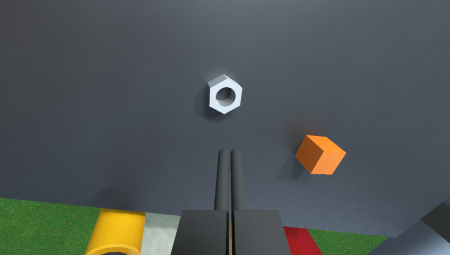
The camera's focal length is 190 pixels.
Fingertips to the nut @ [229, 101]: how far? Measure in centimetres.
about 12.6 centimetres
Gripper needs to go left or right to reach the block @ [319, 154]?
right
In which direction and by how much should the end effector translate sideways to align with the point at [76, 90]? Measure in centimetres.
16.3 centimetres left
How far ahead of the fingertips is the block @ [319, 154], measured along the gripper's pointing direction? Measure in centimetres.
about 13.9 centimetres
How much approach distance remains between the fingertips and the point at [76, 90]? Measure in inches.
about 3.6 inches
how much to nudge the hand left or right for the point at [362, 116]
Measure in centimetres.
23.1 centimetres right
